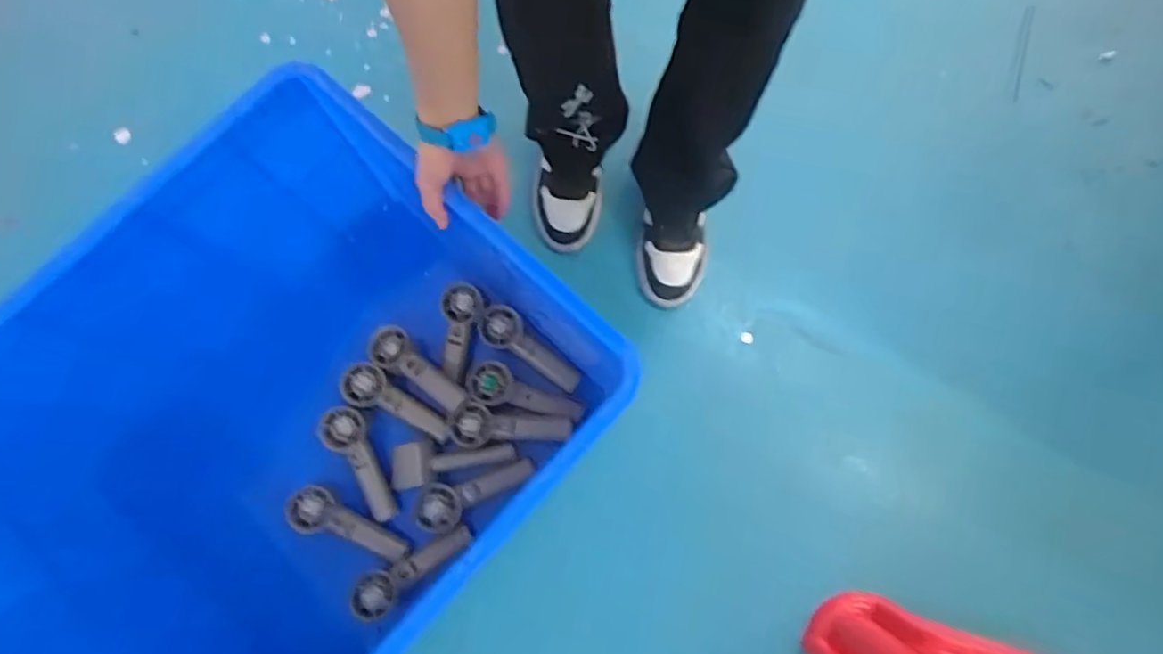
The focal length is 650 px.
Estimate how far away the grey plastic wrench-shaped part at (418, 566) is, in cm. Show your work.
Edge pixels: (354, 613), (462, 524)
Actual span ~ 17.9 cm
Span in the image = sqrt((462 - 354)**2 + (613 - 524)**2) = 140 px
Depth = focal length * actual span / span in the image = 650 * 17.9 / 140 = 83.1 cm
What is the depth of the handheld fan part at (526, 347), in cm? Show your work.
Edge pixels: (481, 315), (580, 377)
Actual span ~ 16.0 cm
Span in the image = sqrt((580 - 481)**2 + (377 - 315)**2) = 117 px
Depth = focal length * actual span / span in the image = 650 * 16.0 / 117 = 88.9 cm
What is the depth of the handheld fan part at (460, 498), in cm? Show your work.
Edge pixels: (421, 527), (527, 458)
Actual span ~ 16.2 cm
Span in the image = sqrt((527 - 421)**2 + (527 - 458)**2) = 126 px
Depth = focal length * actual span / span in the image = 650 * 16.2 / 126 = 83.6 cm
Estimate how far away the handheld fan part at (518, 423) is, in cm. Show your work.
Edge pixels: (448, 426), (570, 419)
Actual span ~ 16.1 cm
Span in the image = sqrt((570 - 448)**2 + (426 - 419)**2) = 122 px
Depth = focal length * actual span / span in the image = 650 * 16.1 / 122 = 85.8 cm
